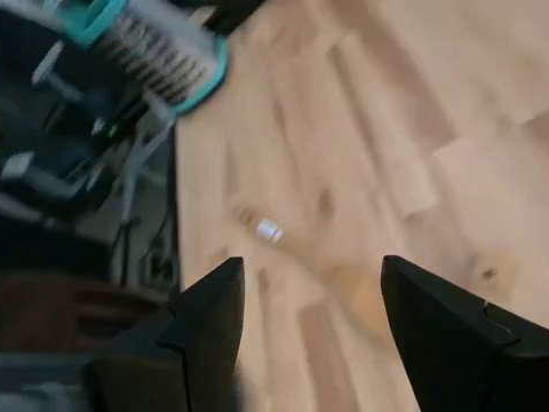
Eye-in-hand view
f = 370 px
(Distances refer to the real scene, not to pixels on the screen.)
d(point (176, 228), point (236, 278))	528 mm.
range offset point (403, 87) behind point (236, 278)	320 mm.
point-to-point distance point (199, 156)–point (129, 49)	196 mm.
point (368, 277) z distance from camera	353 mm.
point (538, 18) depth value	340 mm.
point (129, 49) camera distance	588 mm.
